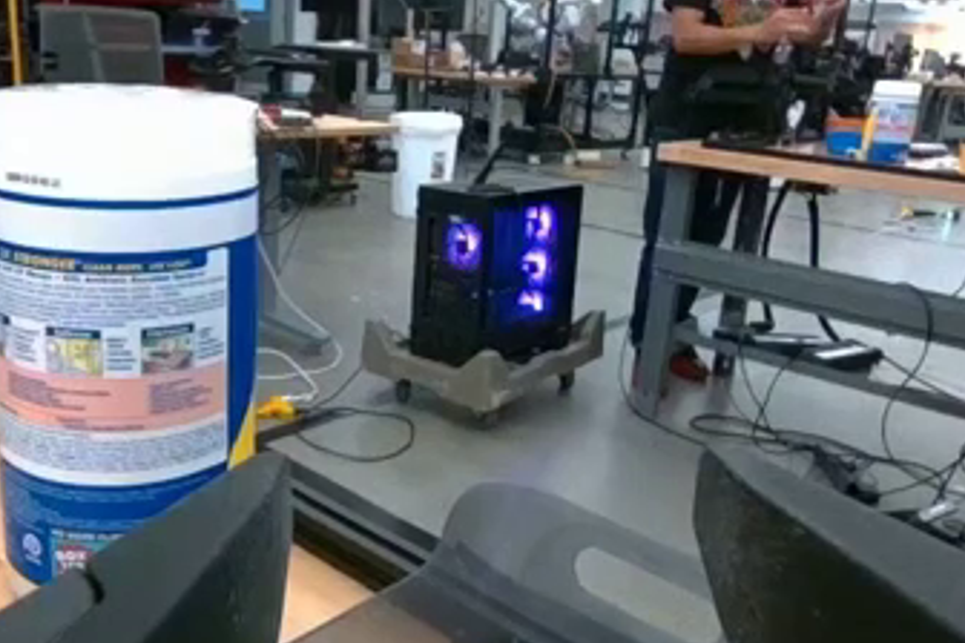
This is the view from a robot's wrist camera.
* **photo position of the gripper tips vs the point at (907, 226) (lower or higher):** lower
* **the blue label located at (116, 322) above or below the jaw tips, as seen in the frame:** above
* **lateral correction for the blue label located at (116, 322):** left
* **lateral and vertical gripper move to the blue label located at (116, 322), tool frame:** left by 4.5 inches and down by 2.6 inches
